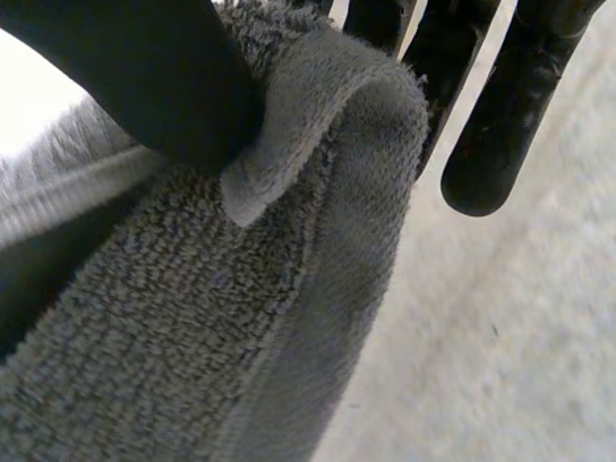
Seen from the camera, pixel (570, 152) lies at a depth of 29 inches.
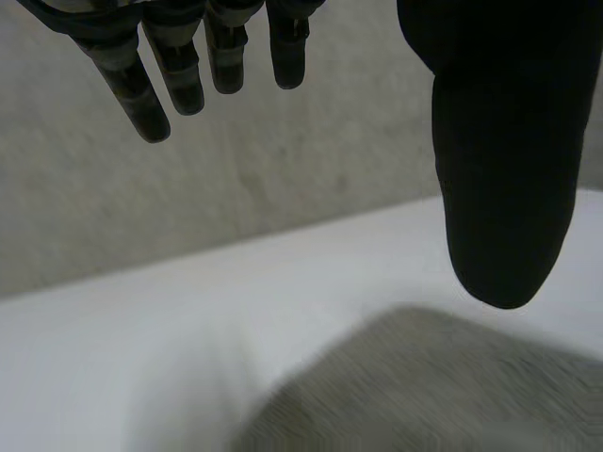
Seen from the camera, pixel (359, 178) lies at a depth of 29 inches.
